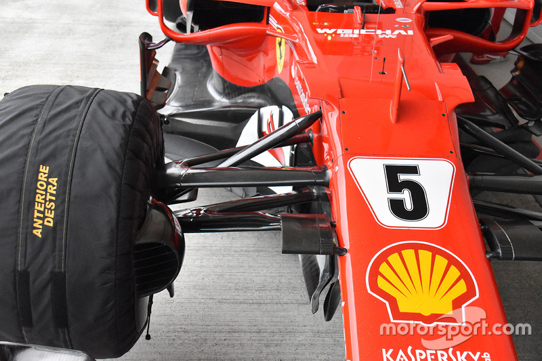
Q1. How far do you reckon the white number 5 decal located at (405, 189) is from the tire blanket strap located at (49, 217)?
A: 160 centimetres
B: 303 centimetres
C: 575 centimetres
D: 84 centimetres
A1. D

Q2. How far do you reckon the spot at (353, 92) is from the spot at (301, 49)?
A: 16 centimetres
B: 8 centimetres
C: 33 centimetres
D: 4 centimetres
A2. C

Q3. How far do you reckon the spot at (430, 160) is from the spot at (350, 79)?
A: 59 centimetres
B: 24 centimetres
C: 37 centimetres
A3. C

